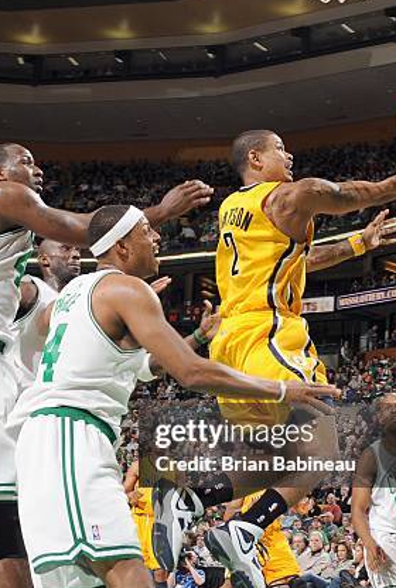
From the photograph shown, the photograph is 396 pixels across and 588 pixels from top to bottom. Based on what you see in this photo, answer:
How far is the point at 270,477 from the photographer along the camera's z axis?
5.99 metres

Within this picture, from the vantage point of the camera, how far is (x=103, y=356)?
3.88m

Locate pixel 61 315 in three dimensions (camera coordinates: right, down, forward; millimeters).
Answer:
(-493, 79, 4000)

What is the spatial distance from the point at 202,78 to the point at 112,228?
2426cm

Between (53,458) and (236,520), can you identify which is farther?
(236,520)

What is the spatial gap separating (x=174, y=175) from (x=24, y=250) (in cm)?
2620

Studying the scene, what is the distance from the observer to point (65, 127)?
102 feet

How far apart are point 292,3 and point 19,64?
7.67 m

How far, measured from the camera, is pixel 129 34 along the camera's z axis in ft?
94.2

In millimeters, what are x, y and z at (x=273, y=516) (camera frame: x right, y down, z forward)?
(375, 1105, 5476)

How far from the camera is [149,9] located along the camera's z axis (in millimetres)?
27848

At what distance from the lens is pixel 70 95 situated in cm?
2909

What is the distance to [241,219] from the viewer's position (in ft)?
18.3

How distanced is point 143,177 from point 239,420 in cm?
2560

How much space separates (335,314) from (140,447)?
12.7m

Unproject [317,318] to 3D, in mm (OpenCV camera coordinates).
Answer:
(3162, 655, 29250)

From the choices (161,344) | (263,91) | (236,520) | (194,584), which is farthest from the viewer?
(263,91)

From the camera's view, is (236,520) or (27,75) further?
(27,75)

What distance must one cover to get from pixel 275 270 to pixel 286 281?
0.29 feet

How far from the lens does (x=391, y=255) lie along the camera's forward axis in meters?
29.9

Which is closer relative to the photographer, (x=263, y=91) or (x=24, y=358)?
(x=24, y=358)

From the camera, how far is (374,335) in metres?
28.3

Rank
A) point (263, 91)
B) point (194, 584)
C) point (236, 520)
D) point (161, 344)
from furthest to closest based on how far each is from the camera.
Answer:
point (263, 91) → point (194, 584) → point (236, 520) → point (161, 344)
